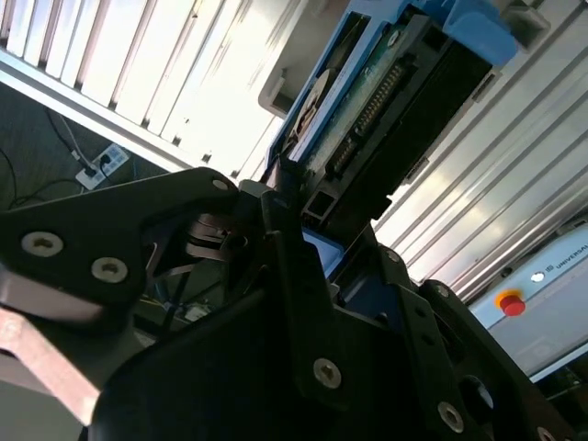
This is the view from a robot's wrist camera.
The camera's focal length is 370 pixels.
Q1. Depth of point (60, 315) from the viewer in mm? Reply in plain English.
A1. Close to 66 mm.

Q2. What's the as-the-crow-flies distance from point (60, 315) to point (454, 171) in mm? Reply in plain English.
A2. I'd say 461 mm.

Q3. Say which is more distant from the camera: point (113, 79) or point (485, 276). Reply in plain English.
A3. Looks like point (485, 276).

